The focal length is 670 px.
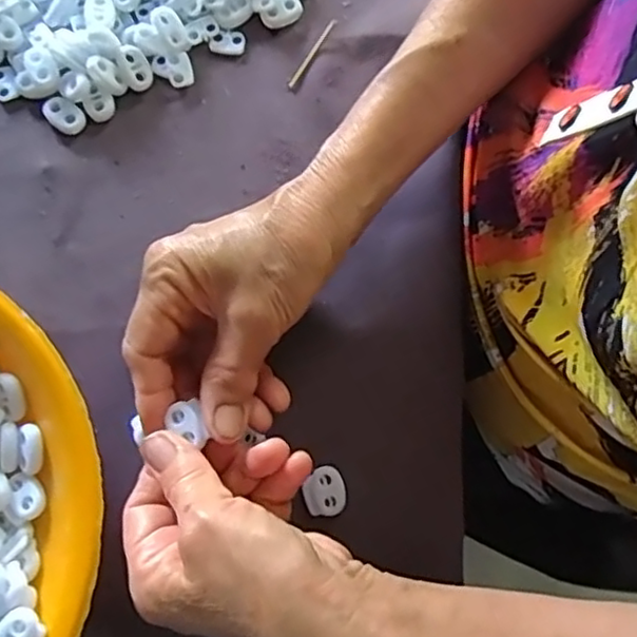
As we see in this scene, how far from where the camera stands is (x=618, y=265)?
0.23 m

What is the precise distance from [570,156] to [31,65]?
0.865 ft

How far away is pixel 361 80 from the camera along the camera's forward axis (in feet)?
1.17

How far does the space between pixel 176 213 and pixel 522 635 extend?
0.24 meters

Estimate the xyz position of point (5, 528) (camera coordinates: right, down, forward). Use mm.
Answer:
(-139, 94, 301)

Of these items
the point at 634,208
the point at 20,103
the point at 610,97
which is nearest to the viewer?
the point at 634,208

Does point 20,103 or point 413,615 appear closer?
point 413,615

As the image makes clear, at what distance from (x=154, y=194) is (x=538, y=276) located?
192 millimetres

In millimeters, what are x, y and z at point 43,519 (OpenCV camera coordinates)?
(-122, 89, 299)

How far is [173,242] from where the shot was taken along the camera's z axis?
0.27 meters

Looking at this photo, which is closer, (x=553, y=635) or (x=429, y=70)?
(x=553, y=635)

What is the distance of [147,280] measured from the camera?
0.889 feet

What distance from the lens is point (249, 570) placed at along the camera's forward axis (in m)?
0.23

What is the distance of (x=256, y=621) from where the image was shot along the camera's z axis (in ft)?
0.73

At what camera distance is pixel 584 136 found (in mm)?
252

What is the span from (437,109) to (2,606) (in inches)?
10.82

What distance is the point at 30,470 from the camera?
296 millimetres

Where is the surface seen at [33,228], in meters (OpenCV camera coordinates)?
(-0.143, -0.045, 0.338)

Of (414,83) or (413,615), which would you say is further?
(414,83)

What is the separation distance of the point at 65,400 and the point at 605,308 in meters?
0.22

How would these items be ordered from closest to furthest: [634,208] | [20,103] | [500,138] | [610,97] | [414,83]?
[634,208], [610,97], [414,83], [500,138], [20,103]

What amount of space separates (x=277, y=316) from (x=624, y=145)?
5.57 inches

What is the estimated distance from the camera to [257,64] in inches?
13.99
